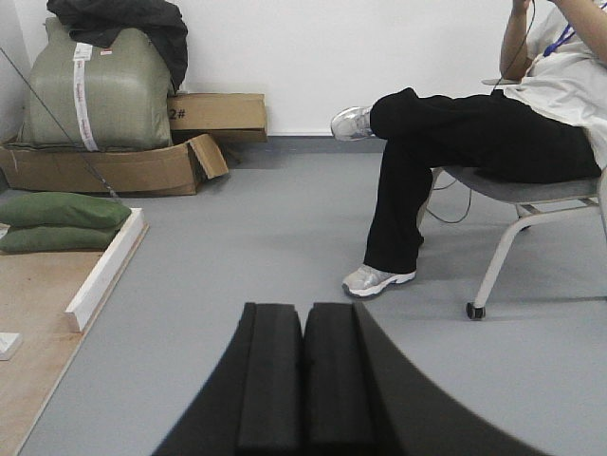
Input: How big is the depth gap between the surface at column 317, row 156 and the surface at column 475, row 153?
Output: 152 centimeters
